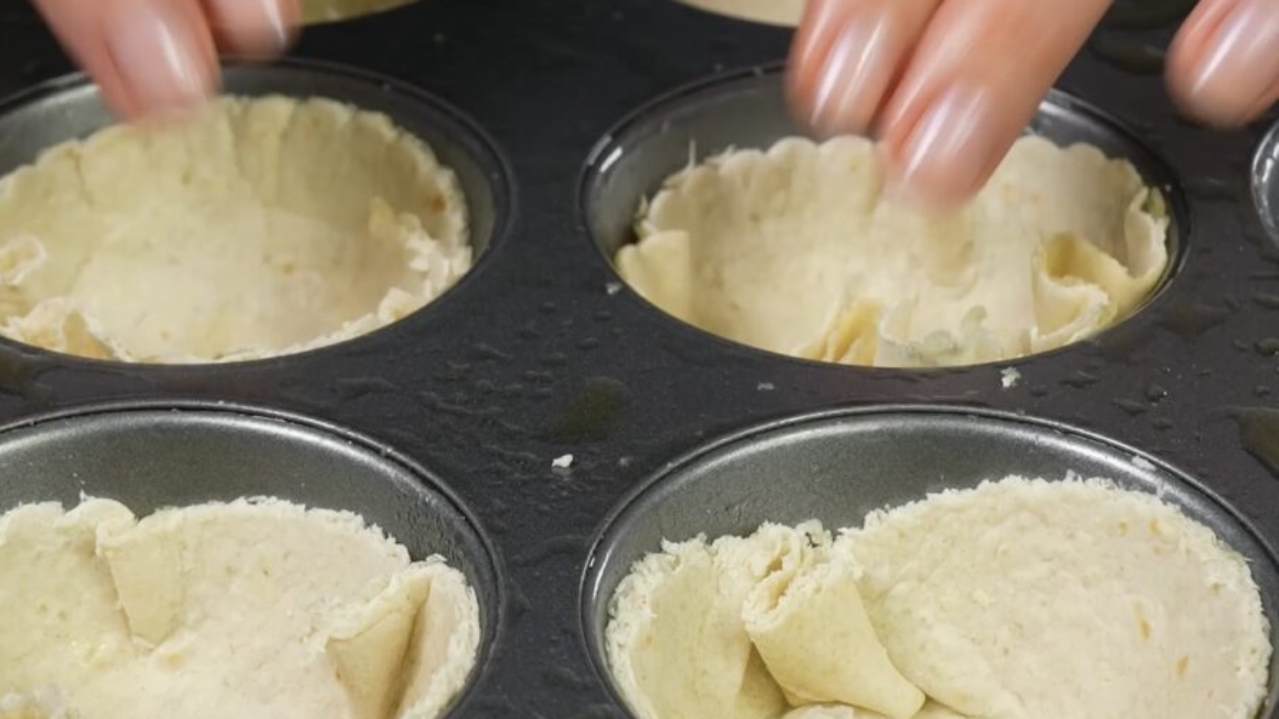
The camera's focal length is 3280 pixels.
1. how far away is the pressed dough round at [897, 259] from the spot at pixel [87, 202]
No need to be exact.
10 centimetres
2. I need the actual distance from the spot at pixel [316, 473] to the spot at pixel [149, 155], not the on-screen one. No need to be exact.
8 centimetres
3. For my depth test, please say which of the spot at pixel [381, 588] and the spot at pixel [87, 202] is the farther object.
The spot at pixel [87, 202]
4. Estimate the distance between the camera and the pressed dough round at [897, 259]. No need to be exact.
39 centimetres
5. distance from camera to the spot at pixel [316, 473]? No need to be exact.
32 centimetres
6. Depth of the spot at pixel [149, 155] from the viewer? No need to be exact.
39 centimetres
